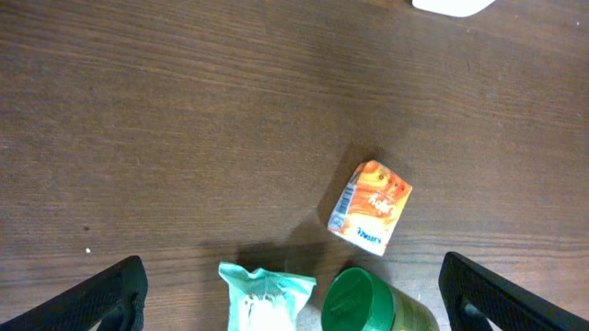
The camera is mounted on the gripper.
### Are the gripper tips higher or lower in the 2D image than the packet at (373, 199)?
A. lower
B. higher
A

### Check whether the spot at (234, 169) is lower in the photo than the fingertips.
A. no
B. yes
A

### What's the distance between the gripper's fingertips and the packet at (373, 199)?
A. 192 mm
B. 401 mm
A

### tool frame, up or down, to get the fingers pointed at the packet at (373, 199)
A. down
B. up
A

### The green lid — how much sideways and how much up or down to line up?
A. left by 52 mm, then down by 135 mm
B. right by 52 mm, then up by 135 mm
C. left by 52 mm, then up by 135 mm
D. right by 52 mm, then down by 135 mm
D

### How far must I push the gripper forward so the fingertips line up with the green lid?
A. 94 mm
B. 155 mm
A

